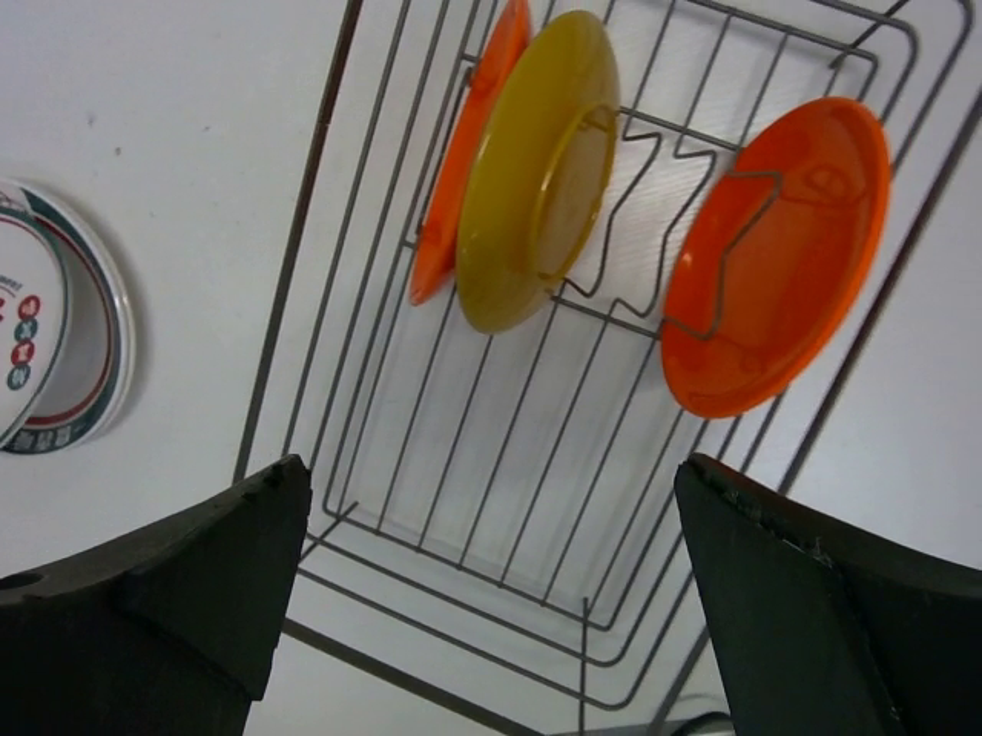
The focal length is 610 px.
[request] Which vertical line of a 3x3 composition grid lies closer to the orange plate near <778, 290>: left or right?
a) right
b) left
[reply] a
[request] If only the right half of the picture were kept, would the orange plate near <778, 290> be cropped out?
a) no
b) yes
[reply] a
